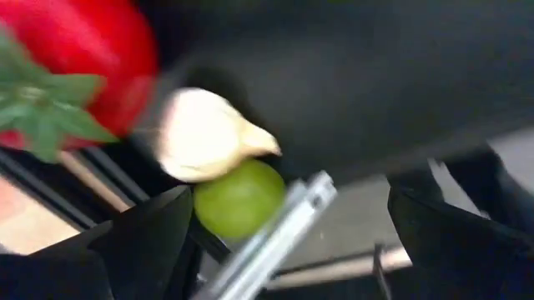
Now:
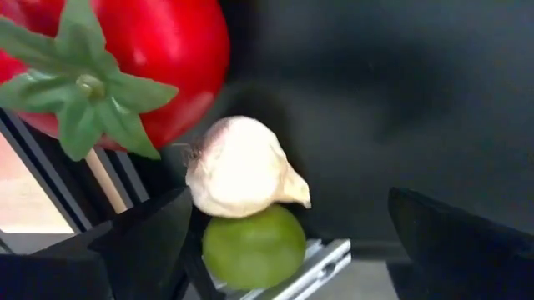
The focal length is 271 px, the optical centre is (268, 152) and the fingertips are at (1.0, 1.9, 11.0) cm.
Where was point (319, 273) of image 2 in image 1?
[308, 209]
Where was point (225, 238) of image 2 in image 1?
[211, 198]
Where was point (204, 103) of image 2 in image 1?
[141, 85]
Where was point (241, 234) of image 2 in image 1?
[224, 191]
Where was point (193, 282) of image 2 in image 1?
[207, 250]
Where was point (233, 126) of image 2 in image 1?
[180, 99]
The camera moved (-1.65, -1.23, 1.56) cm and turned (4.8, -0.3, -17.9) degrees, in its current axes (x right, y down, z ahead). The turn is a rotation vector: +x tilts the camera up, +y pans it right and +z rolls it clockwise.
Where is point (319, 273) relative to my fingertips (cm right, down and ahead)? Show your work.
Match in image 1: (308, 209)
Lens distortion: small
Without the rotation = (308, 209) rotated by (-4.8, 0.3, 17.9) degrees = (287, 243)
Parallax in x = 287 - 319 = -32 px
Pixels from centre = 287 - 268 = 19 px
Depth = (focal length * move right - pixels from centre * move ahead) / parallax = (271 * (-1.65) - 19 * 1.56) / (-32) = (-447.15 - 29.64) / (-32) = -476.79 / (-32) = 14.9 cm
Right of the camera = (x - centre x) * depth / focal length = (319 - 268) * 14.9 / 271 = 2.8 cm
Down from the camera = (y - centre y) * depth / focal length = (273 - 152) * 14.9 / 271 = 6.7 cm
Offset = (right, down, depth) - fingertips = (2.8, 6.7, 14.9) - (1.0, 1.9, 11.0) = (1.8, 4.8, 3.9) cm
Is that point where the fingertips would close? no
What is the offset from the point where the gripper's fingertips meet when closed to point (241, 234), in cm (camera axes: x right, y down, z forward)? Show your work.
Match in image 1: (224, 191)
Lens distortion: small
Without the rotation = (224, 191) rotated by (-4.8, 0.3, 17.9) degrees = (211, 199)
Parallax in y = 199 - 234 = -35 px
Pixels from centre = 199 - 152 = 47 px
Depth = (focal length * move down - pixels from centre * move ahead) / parallax = (271 * (-1.23) - 47 * 1.56) / (-35) = (-333.33 - 73.32) / (-35) = -406.65 / (-35) = 11.6 cm
Right of the camera = (x - centre x) * depth / focal length = (241 - 268) * 11.6 / 271 = -1.2 cm
Down from the camera = (y - centre y) * depth / focal length = (234 - 152) * 11.6 / 271 = 3.5 cm
Offset = (right, down, depth) - fingertips = (-1.2, 3.5, 11.6) - (1.0, 1.9, 11.0) = (-2.2, 1.6, 0.6) cm
Is that point where the fingertips would close? maybe
